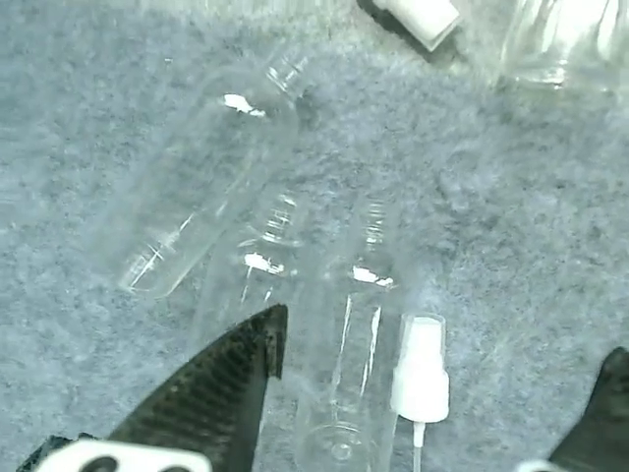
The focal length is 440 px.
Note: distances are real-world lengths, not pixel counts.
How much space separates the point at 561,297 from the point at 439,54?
0.112 metres

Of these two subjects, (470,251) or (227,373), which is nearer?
(227,373)

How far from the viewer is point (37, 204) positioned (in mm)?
222

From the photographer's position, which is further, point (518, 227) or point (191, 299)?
point (191, 299)

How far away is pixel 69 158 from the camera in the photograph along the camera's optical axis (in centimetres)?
21.5

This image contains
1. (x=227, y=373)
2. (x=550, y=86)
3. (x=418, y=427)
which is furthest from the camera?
(x=418, y=427)

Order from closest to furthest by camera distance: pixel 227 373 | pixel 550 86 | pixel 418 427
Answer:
pixel 227 373 < pixel 550 86 < pixel 418 427

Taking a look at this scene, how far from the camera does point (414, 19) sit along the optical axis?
0.164 meters

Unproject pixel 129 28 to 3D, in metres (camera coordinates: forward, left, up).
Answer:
(0.198, 0.088, 0.093)

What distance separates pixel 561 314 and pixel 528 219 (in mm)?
43

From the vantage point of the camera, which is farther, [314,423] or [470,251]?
[314,423]

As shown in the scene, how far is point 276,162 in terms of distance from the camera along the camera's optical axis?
197 millimetres

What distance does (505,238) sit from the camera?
0.185 meters

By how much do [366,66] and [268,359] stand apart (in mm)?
127

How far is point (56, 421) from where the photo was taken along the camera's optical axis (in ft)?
0.797

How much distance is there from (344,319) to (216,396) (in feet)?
0.384

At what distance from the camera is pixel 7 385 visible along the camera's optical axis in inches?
9.64

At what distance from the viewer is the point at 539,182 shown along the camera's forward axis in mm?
179

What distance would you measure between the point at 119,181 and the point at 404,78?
0.457ft

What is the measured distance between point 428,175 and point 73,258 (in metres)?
0.178

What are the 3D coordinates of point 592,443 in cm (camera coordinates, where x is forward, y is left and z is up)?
(7.6, -4.6, -3.6)

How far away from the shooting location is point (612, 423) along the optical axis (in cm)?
8.1

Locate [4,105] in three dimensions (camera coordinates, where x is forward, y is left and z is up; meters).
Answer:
(0.216, 0.157, 0.064)
